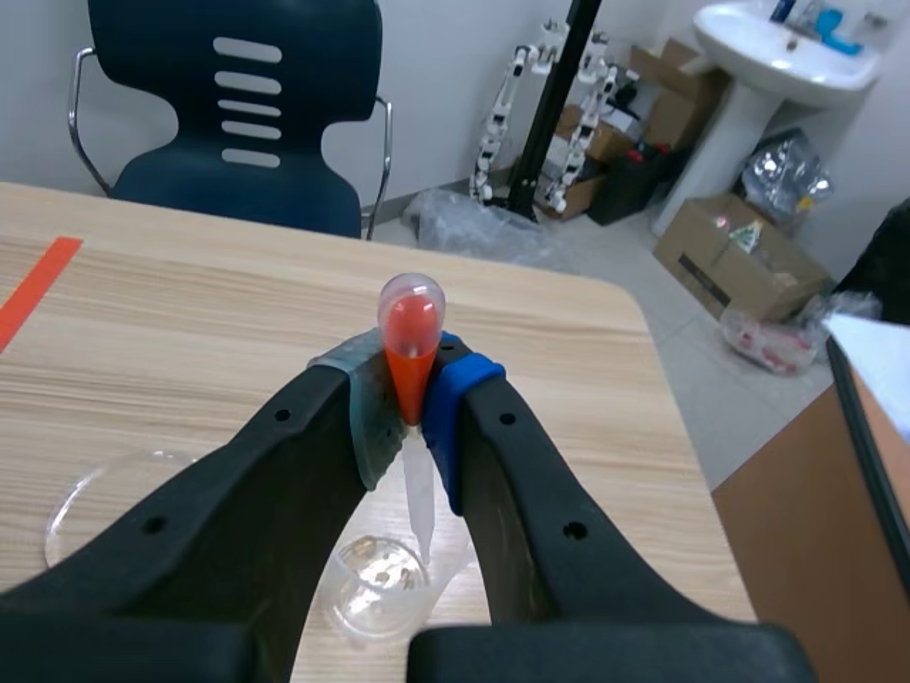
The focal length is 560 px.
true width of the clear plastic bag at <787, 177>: 27.2 cm
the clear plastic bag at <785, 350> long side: 30.4 cm
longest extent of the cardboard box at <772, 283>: 52.0 cm
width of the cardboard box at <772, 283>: 35.0 cm
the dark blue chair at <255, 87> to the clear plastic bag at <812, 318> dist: 186.5 cm
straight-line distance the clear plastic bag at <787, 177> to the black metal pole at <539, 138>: 91.4 cm
